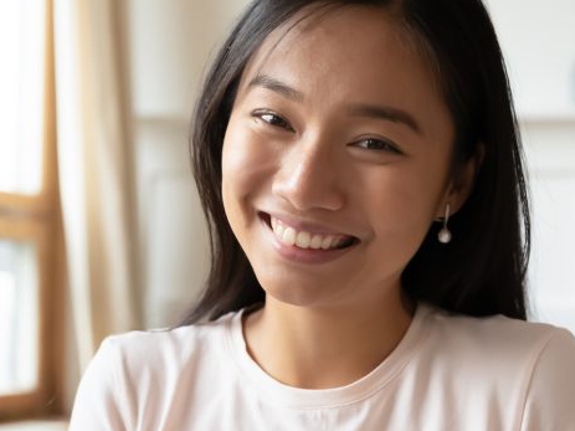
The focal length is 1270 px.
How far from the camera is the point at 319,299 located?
1.22 metres

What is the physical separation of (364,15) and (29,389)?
9.52 ft

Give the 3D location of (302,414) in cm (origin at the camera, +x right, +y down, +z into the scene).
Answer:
(2, 20, 128)

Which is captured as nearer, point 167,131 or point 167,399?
point 167,399

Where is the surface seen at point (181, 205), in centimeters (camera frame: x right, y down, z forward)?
(-35, -3, 423)

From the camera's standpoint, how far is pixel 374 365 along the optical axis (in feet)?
4.32

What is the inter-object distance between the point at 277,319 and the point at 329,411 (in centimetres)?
12

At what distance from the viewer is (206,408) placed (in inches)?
51.7

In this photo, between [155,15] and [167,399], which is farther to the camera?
[155,15]

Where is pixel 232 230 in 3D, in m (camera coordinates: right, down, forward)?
(-0.06, 0.02, 1.34)

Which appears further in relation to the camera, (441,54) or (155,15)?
(155,15)

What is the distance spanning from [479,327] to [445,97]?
25cm

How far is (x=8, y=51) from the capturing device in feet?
12.5

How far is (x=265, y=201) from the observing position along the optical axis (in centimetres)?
122

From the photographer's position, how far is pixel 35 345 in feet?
12.9

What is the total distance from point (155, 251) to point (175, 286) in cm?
14

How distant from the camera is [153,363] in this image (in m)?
1.35

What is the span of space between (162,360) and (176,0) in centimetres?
306

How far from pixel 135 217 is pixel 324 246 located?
9.30 feet

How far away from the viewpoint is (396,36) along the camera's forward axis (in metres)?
1.22

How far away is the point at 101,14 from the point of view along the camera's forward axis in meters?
3.85
